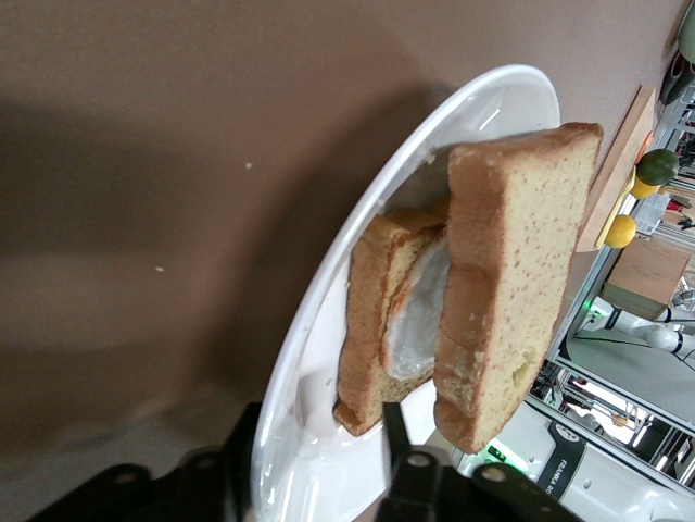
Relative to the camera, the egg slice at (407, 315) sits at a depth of 17.6 centimeters.
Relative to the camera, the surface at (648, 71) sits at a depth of 54.7 centimeters.
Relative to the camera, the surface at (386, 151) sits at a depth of 15.9 centimeters.
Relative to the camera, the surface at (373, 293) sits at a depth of 16.6 centimeters.
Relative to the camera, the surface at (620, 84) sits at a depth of 44.4 centimeters.
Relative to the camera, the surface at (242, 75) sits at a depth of 9.9 centimeters.
